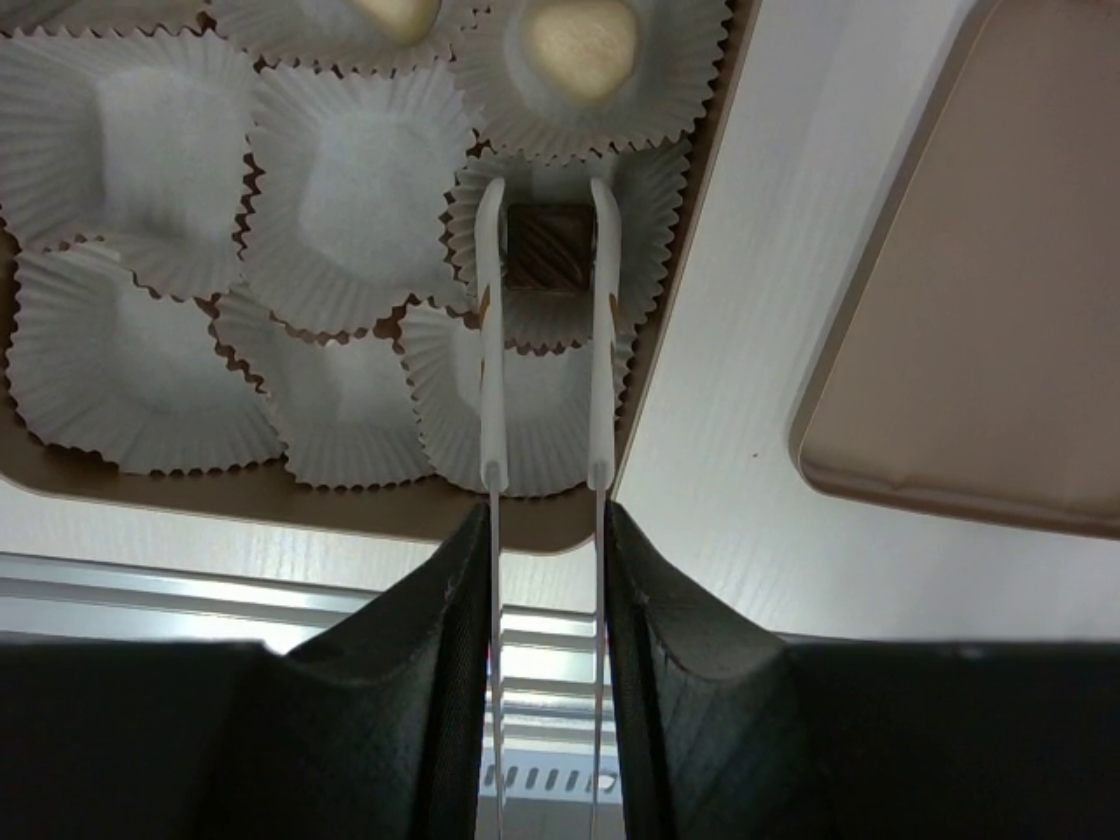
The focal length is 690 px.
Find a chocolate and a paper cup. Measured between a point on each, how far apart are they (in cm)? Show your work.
Chocolate: at (550, 237), depth ≈ 19.8 cm
Paper cup: at (123, 126), depth ≈ 20.1 cm
Difference across the image ≈ 13.2 cm
Depth difference = 20.1 - 19.8 = 0.3 cm
Distance = √(difference across the image² + depth difference²) = √(13.2² + 0.3²) = 13.2 cm
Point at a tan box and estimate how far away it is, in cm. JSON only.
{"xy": [426, 508], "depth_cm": 22.9}
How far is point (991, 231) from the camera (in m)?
0.238
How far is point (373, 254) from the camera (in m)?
0.222
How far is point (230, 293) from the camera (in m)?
0.201
